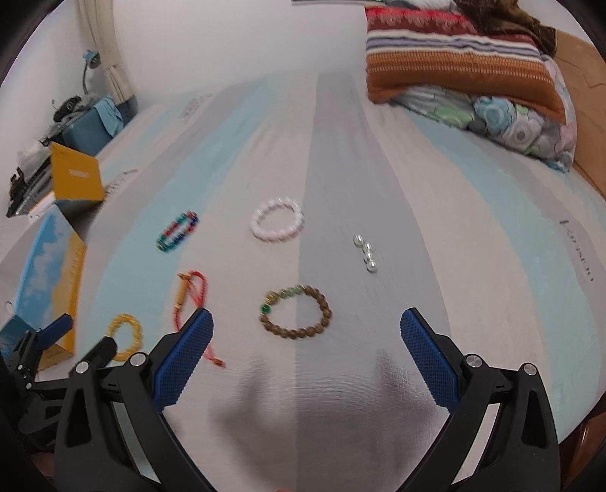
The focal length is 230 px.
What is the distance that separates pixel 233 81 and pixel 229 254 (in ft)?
3.515

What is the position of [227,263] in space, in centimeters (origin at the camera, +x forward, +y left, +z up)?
(25.3, 9.2, -1.9)

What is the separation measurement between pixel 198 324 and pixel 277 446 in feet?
0.433

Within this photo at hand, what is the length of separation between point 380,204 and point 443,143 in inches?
13.05

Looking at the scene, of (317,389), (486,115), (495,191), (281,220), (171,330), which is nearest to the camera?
(317,389)

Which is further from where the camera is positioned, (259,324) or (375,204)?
(375,204)

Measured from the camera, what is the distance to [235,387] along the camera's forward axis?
0.548 feet

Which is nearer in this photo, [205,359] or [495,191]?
[205,359]

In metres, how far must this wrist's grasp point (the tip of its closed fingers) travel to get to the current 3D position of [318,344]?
0.079

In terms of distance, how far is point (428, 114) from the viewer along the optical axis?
577 millimetres

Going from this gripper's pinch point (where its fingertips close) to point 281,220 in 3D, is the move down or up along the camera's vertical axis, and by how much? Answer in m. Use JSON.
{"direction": "up", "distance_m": 0.070}

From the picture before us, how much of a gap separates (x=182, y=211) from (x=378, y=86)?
0.679 meters

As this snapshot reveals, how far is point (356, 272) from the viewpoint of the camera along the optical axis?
0.235 metres

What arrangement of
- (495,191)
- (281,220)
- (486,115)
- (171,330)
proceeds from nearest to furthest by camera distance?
(171,330) → (281,220) → (495,191) → (486,115)

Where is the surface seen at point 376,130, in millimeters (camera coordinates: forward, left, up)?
(493, -160, 278)

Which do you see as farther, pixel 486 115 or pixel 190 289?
pixel 486 115

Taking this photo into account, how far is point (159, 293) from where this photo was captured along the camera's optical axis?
0.229 metres

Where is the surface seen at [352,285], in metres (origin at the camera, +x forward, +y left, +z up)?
(0.226, -0.043, -0.038)

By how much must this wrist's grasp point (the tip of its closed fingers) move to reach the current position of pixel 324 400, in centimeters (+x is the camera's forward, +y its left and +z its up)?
(3.0, -1.1, -8.8)

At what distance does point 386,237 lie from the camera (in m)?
0.263

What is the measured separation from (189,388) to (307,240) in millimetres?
202

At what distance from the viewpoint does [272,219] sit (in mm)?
293

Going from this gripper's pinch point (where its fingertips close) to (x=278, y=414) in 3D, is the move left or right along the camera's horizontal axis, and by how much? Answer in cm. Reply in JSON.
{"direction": "left", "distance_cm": 2.6}

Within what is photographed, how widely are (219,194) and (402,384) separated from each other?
0.353 meters

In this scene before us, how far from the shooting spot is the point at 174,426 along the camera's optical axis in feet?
0.454

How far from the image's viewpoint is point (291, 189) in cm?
33.8

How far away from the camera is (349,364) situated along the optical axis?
6.98 inches
